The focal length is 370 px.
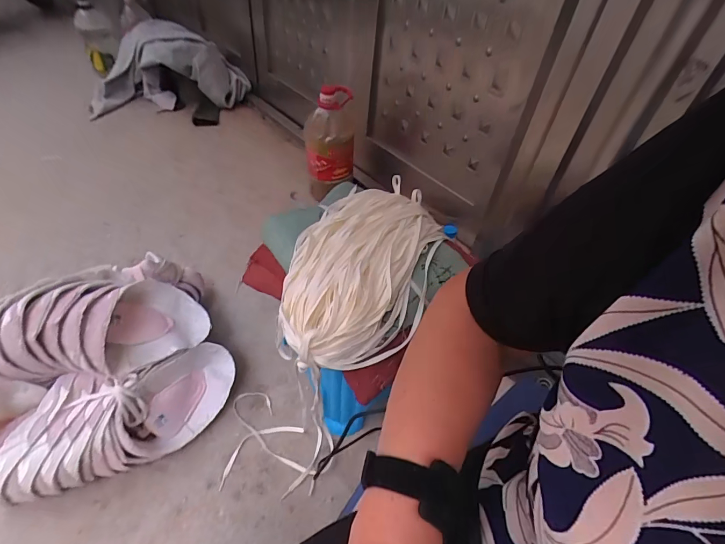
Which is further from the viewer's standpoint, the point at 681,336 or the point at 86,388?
the point at 86,388

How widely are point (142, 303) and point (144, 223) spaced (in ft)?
1.81

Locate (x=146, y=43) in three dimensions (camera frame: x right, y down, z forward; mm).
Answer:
(-918, -970, 1586)

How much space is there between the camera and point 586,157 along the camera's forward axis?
57.3cm

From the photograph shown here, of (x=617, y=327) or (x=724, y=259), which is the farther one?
(x=617, y=327)

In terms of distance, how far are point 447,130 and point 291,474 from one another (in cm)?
92.3

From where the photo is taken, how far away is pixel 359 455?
0.71 metres

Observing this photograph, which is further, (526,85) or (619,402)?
(526,85)

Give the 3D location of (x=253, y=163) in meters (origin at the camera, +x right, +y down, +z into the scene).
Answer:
(-0.357, -0.355, 1.223)

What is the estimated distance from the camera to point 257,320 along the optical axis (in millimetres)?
919

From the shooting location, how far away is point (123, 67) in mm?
1678

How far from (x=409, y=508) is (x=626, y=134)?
566 mm

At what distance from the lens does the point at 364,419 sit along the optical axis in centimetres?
75.9

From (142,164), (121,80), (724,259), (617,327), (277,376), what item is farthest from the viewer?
(121,80)

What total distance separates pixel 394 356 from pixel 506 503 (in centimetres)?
29.2

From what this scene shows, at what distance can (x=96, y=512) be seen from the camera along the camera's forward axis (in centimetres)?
63.3

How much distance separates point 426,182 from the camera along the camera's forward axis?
1.32 metres

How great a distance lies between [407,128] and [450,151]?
147mm

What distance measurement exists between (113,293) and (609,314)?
0.72 m

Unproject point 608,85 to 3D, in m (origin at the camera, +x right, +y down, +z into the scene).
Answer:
(0.340, -0.258, 0.516)

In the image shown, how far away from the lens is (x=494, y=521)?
10.52 inches

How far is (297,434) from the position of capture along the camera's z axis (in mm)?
738

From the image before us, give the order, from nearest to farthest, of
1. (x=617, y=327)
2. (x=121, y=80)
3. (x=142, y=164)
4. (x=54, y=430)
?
(x=617, y=327) → (x=54, y=430) → (x=142, y=164) → (x=121, y=80)
